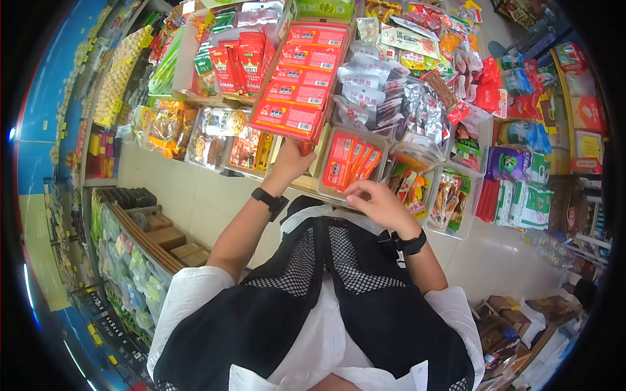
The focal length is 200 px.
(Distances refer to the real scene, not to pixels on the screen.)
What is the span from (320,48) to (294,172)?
0.983 feet

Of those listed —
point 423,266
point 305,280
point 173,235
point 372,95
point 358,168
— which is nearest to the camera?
point 305,280

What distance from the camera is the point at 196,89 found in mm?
431

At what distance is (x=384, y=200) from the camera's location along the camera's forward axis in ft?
1.15

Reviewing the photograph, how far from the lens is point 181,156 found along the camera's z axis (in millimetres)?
595

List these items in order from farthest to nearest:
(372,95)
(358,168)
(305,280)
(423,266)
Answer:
(358,168) > (372,95) > (423,266) > (305,280)

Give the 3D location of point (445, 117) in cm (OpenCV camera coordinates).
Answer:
(37.8, -19.9, 45.1)

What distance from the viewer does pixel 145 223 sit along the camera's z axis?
4.847ft

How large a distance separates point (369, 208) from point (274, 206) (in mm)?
202

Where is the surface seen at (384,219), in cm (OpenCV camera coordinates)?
(13.1, 5.8, 34.2)

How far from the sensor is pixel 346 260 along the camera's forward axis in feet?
1.02

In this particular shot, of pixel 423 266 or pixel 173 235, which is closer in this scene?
pixel 423 266

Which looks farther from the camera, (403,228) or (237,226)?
(237,226)

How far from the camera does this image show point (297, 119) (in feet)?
1.27

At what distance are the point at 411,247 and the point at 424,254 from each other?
0.121 ft

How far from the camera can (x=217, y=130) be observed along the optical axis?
532mm

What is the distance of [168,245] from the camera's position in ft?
4.56

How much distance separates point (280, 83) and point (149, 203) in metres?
2.26

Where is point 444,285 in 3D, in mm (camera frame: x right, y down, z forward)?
(290, 214, 330)

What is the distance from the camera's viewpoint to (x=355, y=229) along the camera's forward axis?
0.41 metres

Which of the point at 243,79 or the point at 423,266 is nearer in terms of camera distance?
the point at 423,266

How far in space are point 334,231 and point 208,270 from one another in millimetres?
251

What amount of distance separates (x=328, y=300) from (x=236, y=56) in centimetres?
49.7
